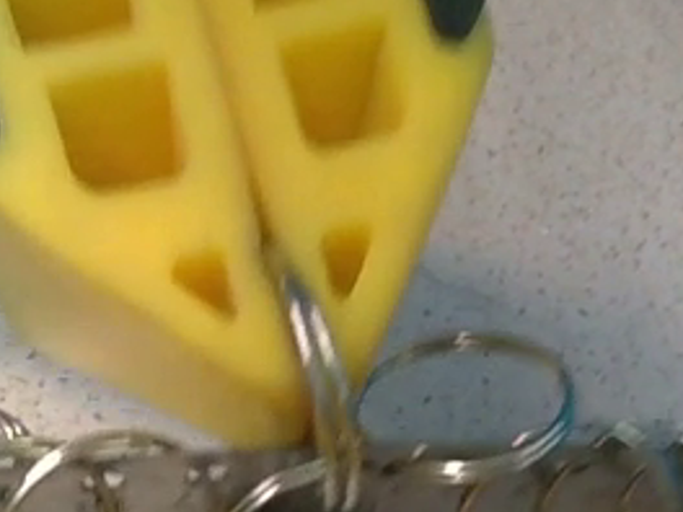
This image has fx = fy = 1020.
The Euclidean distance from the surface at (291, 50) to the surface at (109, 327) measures 29mm.
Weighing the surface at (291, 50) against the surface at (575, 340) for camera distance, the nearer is the surface at (291, 50).
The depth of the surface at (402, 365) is 387mm.
